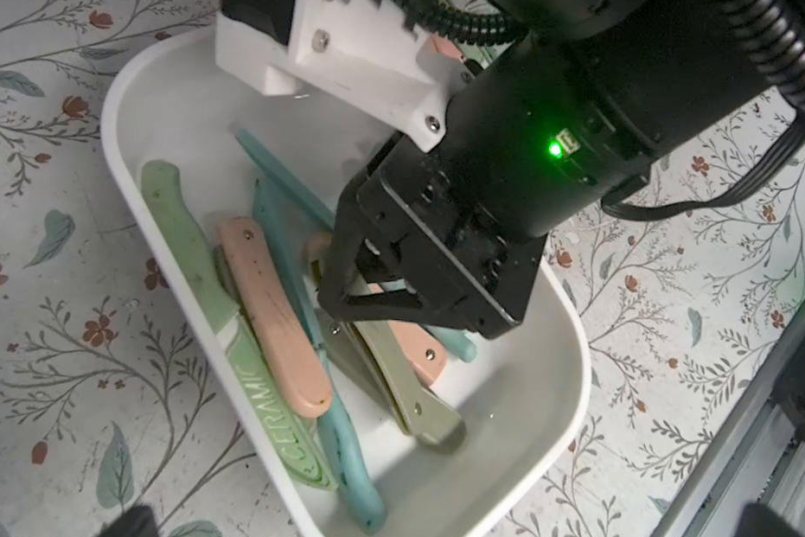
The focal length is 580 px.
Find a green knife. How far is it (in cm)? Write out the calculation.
Location: (159, 180)
Edges: (149, 161), (314, 486)
Size in pixels = sqrt((314 - 149)^2 + (486 - 161)^2) = 364 px
Real size ≈ 16.8 cm
Distance = focal length * real size / size in pixels = 580 * 16.8 / 364 = 26.8 cm
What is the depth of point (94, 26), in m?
0.319
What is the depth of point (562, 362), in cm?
30.3
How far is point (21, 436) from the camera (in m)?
0.242
